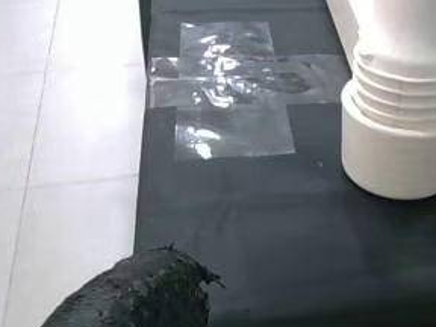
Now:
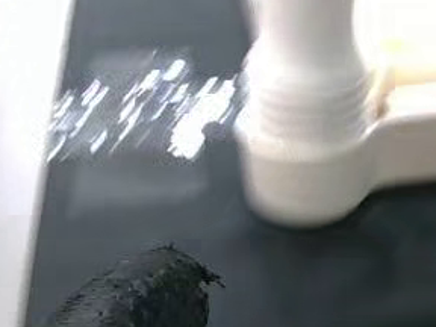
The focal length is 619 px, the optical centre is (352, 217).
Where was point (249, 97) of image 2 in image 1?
[362, 69]
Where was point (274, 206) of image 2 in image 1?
[371, 175]
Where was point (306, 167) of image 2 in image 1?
[407, 140]
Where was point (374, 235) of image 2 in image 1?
out of view
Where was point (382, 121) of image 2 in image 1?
out of view
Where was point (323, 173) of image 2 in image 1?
[421, 148]
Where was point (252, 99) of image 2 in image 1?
[366, 71]
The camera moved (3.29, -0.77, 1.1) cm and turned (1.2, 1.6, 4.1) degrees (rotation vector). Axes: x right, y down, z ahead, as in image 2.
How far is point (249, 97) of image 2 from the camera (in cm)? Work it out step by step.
Same point in image 1: (362, 69)
Lens distortion: small
Without the rotation = (362, 69) rotated by (-1.2, -1.6, -4.1) degrees = (335, 83)
Shift in x = 335 - 249 = 86 px
Pixels from centre = 335 - 352 = -17 px
Depth = (focal length * move right - pixels from centre * move ahead) / shift = (619 * 3.29 - (-17) * 1.1) / 86 = (2036.51 - (-18.7)) / 86 = 2055.21 / 86 = 23.9 cm
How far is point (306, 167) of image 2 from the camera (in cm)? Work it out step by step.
Same point in image 1: (407, 140)
Lens distortion: small
Without the rotation = (407, 140) rotated by (-1.2, -1.6, -4.1) degrees = (384, 150)
Shift in x = 384 - 306 = 78 px
Pixels from centre = 384 - 352 = 32 px
Depth = (focal length * move right - pixels from centre * move ahead) / shift = (619 * 3.29 - 32 * 1.1) / 78 = (2036.51 - 35.2) / 78 = 2001.31 / 78 = 25.7 cm
